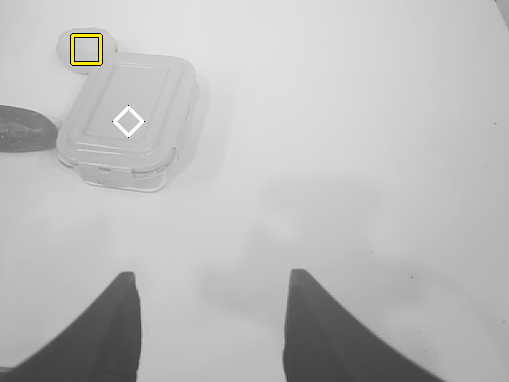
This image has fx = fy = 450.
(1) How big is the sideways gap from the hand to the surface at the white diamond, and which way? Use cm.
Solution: left by 6.6 centimeters
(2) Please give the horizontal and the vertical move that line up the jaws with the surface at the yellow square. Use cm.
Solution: left by 12.5 centimeters / up by 2.2 centimeters
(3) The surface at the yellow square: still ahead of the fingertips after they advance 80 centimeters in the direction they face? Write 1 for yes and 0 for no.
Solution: 0
